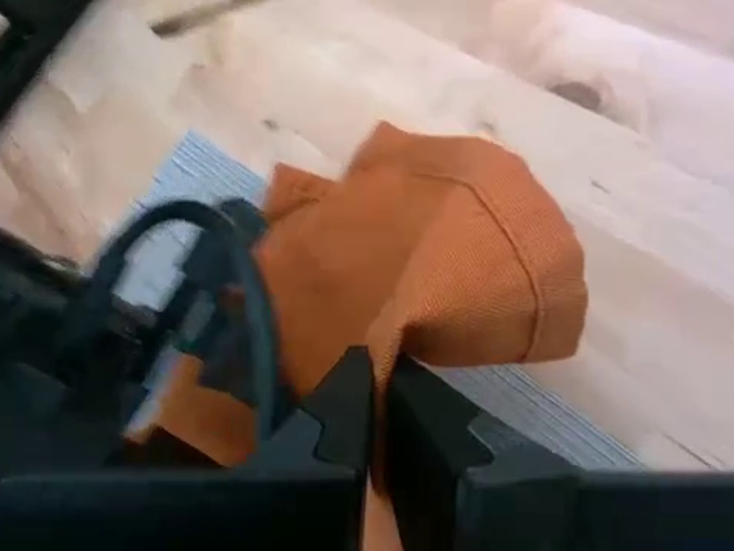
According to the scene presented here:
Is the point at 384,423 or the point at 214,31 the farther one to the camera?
the point at 214,31

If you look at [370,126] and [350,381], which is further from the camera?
[370,126]

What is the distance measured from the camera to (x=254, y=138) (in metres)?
0.31

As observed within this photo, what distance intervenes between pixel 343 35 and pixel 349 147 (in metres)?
0.08

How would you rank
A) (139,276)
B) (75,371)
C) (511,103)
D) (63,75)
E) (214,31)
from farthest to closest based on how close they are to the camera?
(63,75) > (214,31) > (139,276) > (511,103) > (75,371)

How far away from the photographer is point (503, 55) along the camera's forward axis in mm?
264

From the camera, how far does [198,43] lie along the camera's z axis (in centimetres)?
36.0

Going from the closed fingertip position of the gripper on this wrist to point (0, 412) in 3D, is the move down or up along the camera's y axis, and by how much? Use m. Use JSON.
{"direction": "down", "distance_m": 0.020}

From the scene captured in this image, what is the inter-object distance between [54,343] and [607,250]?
0.22 m

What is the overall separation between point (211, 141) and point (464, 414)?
30.0 cm

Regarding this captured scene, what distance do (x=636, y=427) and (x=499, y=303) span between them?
122 mm

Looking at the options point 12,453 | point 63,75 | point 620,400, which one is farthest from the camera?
point 63,75

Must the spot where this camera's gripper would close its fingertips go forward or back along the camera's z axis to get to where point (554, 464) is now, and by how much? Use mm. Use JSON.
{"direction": "back", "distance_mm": 50}

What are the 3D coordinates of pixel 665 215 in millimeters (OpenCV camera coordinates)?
(123, -25, 216)

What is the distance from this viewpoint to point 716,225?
0.683 feet

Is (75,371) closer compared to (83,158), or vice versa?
(75,371)

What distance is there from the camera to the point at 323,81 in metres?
0.30

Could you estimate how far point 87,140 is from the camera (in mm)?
379

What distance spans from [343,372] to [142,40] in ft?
1.33

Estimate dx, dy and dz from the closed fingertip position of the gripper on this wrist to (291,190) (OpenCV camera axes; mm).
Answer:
(-44, -67, 168)

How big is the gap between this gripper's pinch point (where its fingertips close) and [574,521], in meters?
0.07

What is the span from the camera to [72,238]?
0.35 metres

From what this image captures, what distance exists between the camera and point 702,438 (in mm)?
190

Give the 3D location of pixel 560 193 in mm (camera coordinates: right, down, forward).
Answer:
(87, -37, 234)

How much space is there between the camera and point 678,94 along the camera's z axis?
0.23 metres

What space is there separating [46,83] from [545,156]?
17.11 inches

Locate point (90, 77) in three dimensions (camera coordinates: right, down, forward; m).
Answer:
(-0.236, -0.169, 0.402)
